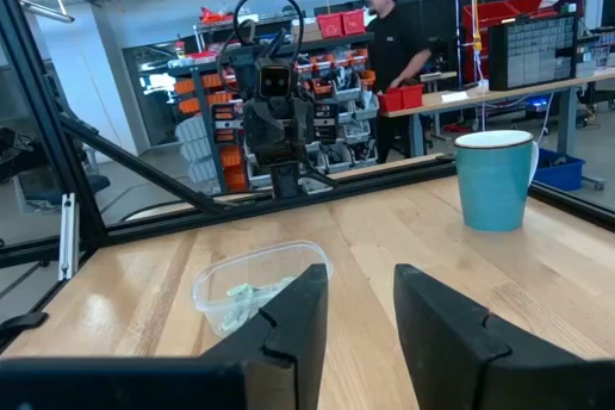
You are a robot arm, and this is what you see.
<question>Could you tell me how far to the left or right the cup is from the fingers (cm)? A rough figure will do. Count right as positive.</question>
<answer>+20</answer>
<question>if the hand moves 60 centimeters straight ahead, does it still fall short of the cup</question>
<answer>Nope.</answer>
